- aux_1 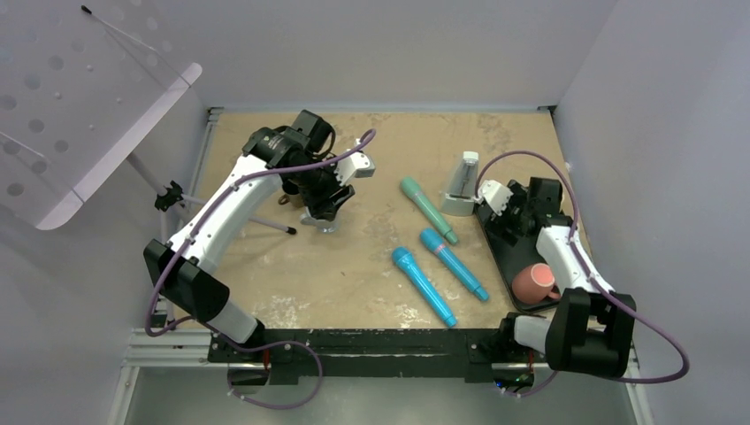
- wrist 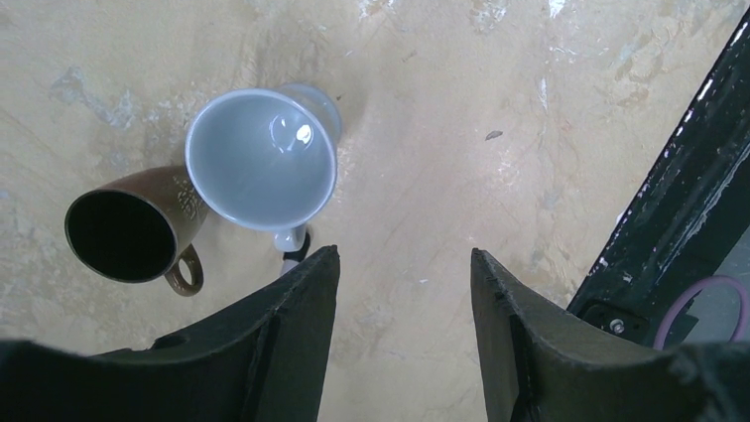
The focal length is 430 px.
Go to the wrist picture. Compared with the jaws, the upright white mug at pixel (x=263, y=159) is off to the left.
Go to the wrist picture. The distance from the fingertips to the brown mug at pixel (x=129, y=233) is 25.9 cm.
